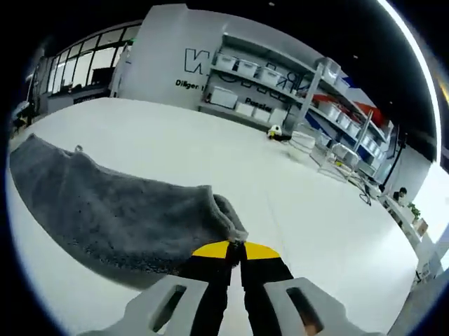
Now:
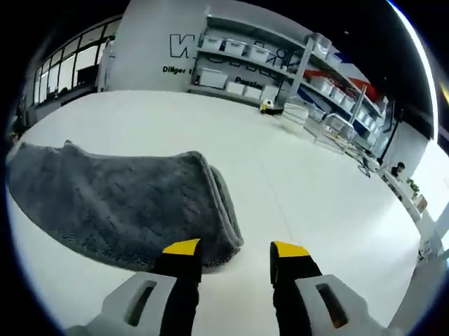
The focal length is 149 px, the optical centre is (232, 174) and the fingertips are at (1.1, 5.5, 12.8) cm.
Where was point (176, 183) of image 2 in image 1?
[185, 213]
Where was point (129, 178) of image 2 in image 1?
[140, 200]
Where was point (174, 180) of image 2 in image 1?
[184, 209]
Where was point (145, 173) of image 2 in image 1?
[156, 198]
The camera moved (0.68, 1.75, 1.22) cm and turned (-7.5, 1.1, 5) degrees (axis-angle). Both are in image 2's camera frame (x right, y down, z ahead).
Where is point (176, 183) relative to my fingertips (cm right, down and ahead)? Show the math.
Match in image 1: (185, 213)
Lens distortion: too large to triangulate
Depth: about 17.7 cm
Right of the camera: about -7.0 cm
Down from the camera: about 1.2 cm
From the fingertips = (right, down, depth) - fingertips = (-7.0, 1.2, 17.7) - (1.1, 5.5, 12.8) = (-8.1, -4.3, 4.9) cm
Would the fingertips close on that exact spot? no
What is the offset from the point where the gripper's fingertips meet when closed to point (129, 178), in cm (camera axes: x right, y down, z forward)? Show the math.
Match in image 1: (140, 200)
Lens distortion: too large to triangulate
Depth: about 16.2 cm
Right of the camera: about -13.6 cm
Down from the camera: about 0.5 cm
From the fingertips = (right, down, depth) - fingertips = (-13.6, 0.5, 16.2) - (1.1, 5.5, 12.8) = (-14.7, -5.0, 3.4) cm
Would the fingertips close on that exact spot? no
